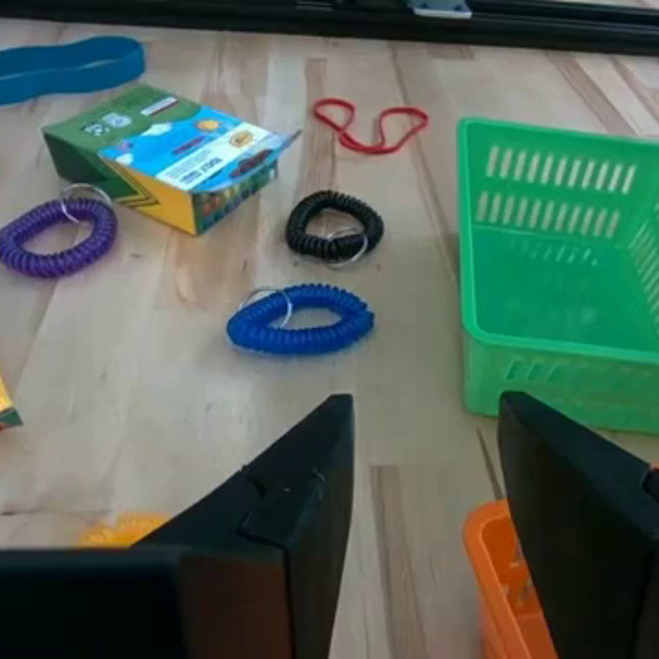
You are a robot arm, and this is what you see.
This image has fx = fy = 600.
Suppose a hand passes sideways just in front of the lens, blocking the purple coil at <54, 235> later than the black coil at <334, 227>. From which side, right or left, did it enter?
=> right
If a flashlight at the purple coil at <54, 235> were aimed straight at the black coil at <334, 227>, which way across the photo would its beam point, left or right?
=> right
